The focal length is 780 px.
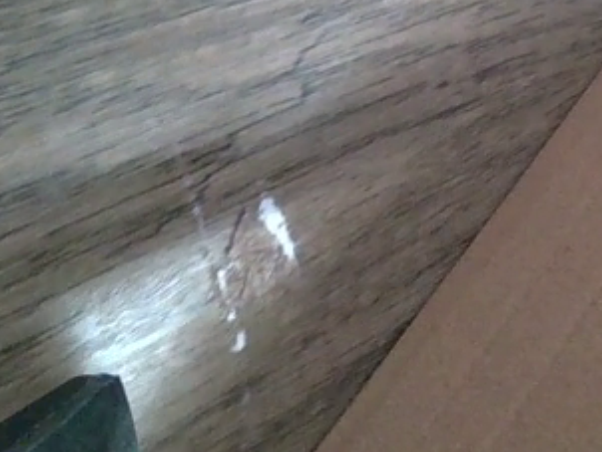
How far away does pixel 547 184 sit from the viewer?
13.5 cm

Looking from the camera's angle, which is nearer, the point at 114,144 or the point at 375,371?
the point at 114,144

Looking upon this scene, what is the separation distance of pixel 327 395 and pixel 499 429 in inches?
1.27

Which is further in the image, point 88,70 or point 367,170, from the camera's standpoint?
point 367,170

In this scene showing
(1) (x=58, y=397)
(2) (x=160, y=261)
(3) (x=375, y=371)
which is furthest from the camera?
(3) (x=375, y=371)

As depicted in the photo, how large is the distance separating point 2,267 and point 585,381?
0.076m

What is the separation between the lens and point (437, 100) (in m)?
0.128

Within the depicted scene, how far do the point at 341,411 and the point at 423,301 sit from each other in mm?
23

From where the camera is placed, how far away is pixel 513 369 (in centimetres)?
11.4

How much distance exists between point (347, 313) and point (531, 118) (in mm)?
49

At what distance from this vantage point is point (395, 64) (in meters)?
0.122

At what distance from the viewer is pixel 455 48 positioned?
0.127 m

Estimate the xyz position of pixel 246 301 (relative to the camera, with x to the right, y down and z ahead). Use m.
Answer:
(-0.008, 0.011, 0.120)

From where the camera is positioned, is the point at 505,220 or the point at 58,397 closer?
the point at 58,397

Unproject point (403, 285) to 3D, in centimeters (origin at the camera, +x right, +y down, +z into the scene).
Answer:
(1.8, 1.0, 13.4)

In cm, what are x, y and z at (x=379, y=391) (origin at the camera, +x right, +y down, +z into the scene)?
(1.3, 2.7, 13.2)

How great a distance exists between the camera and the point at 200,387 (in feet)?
0.394

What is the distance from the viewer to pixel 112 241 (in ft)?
0.356

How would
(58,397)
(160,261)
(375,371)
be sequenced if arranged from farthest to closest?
(375,371) → (160,261) → (58,397)

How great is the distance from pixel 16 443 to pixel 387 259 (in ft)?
0.218

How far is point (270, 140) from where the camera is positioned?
0.378 ft

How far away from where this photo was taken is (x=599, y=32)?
0.467 ft

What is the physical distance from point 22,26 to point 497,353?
7.9 cm
